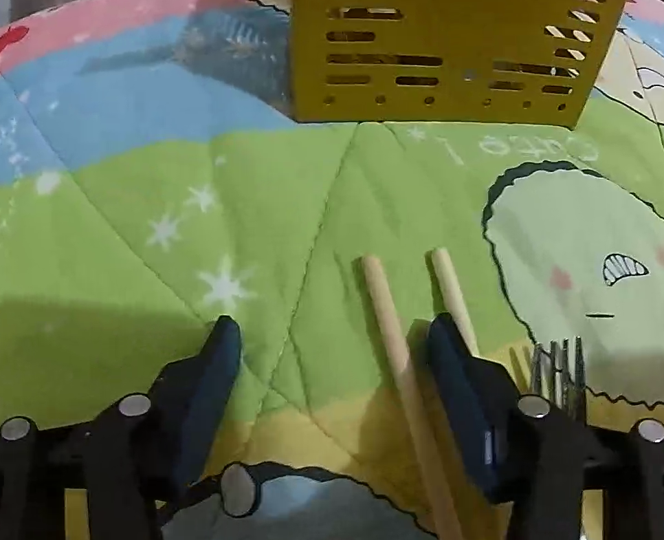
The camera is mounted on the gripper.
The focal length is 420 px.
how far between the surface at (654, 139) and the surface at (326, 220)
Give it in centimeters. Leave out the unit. 20.0
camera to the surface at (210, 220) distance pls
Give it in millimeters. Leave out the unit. 149
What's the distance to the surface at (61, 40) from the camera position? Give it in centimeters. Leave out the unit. 21.2
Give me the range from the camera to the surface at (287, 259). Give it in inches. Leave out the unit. 5.6
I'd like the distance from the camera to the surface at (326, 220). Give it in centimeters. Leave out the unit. 15.0
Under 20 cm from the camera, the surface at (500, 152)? Yep
